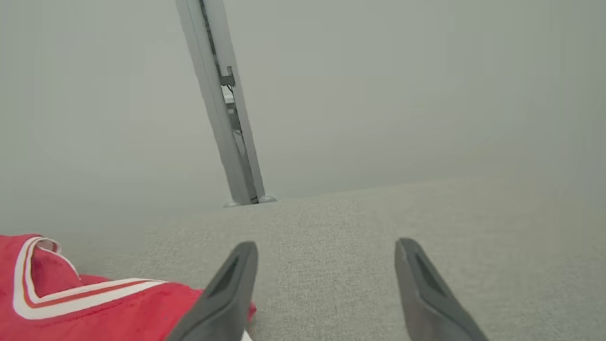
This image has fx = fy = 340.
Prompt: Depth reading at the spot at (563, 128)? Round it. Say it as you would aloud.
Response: twenty-six inches

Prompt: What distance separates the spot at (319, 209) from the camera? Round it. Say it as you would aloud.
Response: fifteen inches

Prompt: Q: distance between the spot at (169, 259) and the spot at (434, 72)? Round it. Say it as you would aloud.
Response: twenty-one inches

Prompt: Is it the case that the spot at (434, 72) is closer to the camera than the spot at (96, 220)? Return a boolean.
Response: true

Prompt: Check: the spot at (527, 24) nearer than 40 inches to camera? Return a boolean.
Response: true

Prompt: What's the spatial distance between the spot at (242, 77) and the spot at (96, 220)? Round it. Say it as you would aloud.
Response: seventeen inches

